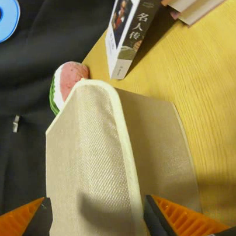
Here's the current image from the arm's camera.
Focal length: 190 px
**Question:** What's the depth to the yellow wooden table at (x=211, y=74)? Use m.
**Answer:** approx. 0.277 meters

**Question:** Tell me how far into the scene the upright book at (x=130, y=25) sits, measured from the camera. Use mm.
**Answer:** approx. 321 millimeters

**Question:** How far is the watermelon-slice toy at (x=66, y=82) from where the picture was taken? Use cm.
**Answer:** approx. 60.7 centimeters

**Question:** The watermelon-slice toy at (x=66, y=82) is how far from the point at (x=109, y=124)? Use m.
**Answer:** approx. 0.455 meters

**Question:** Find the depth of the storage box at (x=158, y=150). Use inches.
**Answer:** approx. 9.4 inches

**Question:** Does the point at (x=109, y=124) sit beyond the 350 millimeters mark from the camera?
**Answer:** no

